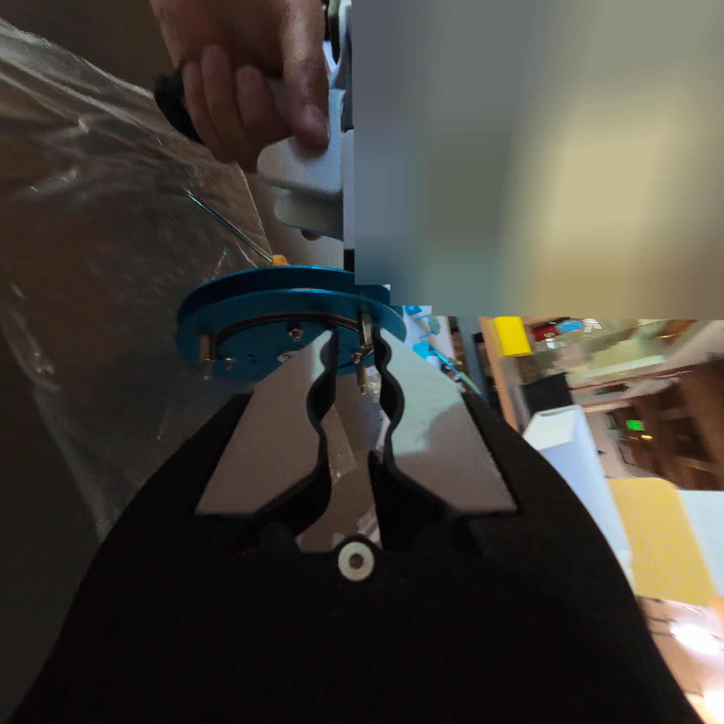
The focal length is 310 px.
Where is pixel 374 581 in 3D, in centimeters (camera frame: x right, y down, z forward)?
(0.2, 3.5, 4.9)

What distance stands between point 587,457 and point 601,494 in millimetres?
83

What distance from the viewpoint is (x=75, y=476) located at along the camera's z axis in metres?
0.126

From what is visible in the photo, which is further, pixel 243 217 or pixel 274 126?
pixel 243 217

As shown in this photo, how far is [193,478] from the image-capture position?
69 mm

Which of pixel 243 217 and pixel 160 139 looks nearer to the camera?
pixel 160 139

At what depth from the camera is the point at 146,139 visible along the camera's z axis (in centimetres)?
19.5

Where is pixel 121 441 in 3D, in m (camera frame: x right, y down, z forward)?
(-0.111, 0.036, 0.142)

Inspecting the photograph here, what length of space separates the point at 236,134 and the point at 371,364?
0.483 feet

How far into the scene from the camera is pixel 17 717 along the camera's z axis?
0.040m

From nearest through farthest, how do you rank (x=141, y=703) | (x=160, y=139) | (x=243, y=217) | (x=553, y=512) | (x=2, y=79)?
(x=141, y=703), (x=553, y=512), (x=2, y=79), (x=160, y=139), (x=243, y=217)

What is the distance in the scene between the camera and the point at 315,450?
7.6 cm

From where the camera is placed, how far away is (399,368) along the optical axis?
106 mm

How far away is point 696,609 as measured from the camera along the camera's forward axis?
398.7 cm

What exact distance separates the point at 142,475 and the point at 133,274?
105 millimetres

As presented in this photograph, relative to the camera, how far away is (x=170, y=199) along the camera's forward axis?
0.198m

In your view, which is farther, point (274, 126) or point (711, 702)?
point (711, 702)

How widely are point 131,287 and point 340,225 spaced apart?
11.6 cm

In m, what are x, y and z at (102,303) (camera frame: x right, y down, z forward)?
(-0.127, -0.029, 0.151)

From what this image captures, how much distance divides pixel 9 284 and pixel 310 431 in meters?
0.146

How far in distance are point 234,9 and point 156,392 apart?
0.193 metres

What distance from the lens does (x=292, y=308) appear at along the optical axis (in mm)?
133

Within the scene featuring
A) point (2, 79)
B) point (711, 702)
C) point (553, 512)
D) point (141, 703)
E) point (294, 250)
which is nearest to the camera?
point (141, 703)
